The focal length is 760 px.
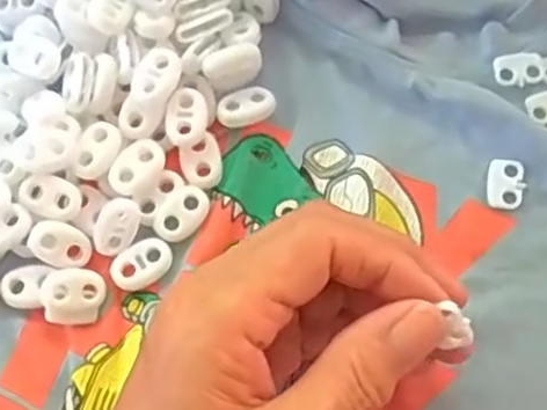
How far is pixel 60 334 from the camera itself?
267 millimetres

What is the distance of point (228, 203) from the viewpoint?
0.279 m

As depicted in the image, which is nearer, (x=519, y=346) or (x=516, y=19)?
(x=519, y=346)

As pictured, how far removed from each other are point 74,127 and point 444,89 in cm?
13.9

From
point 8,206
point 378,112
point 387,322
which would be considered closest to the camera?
point 387,322

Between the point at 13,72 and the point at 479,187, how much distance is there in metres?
0.180

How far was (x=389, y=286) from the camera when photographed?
21.9cm

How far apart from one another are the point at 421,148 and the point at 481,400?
95 millimetres

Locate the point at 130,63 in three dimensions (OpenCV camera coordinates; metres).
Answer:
(-0.053, -0.052, 0.277)

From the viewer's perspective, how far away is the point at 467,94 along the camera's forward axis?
288 millimetres

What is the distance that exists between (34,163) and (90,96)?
0.107ft

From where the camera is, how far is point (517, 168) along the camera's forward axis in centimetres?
28.6

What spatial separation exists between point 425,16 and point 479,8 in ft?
0.068

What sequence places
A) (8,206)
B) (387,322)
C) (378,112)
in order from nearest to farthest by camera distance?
(387,322)
(8,206)
(378,112)

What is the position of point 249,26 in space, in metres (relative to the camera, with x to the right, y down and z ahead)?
(-0.009, -0.068, 0.289)

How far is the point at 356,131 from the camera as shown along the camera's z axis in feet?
0.958

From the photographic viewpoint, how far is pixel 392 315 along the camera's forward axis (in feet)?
0.713

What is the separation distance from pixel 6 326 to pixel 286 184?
0.114 metres

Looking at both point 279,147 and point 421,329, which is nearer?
point 421,329

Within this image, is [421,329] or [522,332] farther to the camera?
[522,332]

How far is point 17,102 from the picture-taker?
0.915 ft

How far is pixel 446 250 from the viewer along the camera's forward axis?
0.921 ft

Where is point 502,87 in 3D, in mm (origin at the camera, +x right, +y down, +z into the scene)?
(88, -45, 296)
